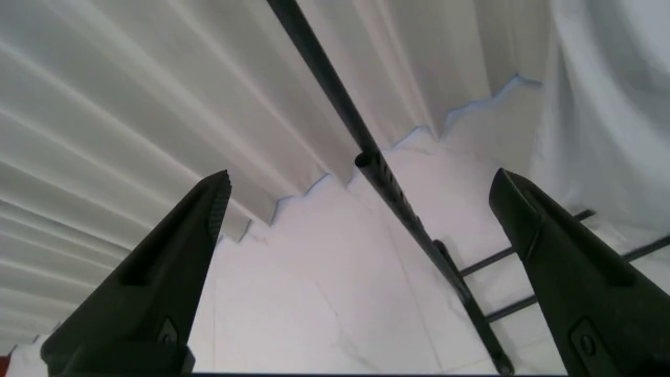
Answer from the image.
The spot at (28, 173) nearer to the lens than the spot at (82, 224)? (yes/no)
yes
The spot at (109, 129) nearer to the lens than the spot at (327, 122)? (yes/no)
yes
The spot at (473, 207) nearer to the lens than the spot at (349, 223)? (yes/no)
yes
Now find how far the spot at (327, 122) is from the spot at (82, 224). (Unit: inches)
38.4 in
If I'm looking through this camera, how far away is the spot at (61, 191)? (Unit: inches)
44.1 in
